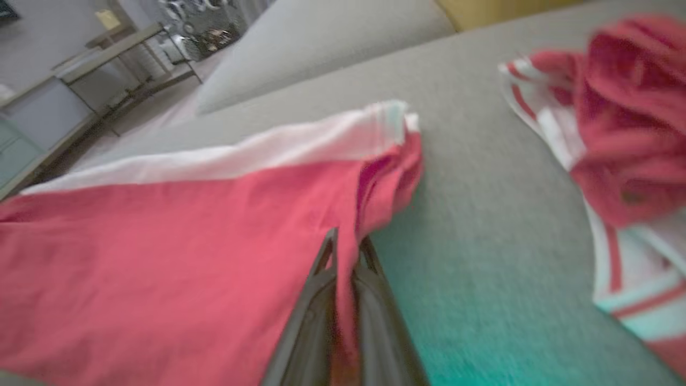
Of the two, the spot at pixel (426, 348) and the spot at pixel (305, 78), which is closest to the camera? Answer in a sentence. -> The spot at pixel (426, 348) is in front.
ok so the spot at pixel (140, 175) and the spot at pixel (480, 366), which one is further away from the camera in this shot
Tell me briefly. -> The spot at pixel (140, 175), by depth.
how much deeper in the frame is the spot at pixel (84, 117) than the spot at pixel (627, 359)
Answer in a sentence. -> I'd say 72.9 in.
